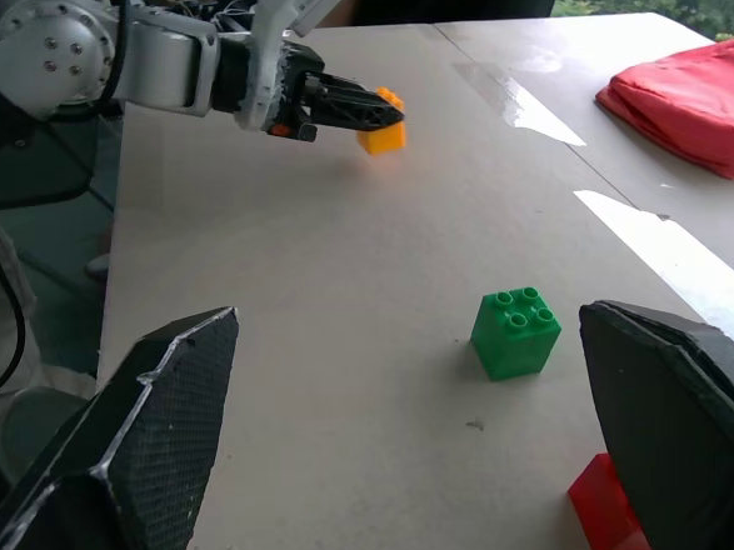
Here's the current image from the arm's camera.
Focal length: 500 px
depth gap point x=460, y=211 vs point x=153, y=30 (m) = 0.09
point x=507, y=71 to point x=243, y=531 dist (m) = 0.55
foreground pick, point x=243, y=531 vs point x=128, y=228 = point x=243, y=531
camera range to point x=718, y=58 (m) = 0.55
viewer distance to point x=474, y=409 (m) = 0.26
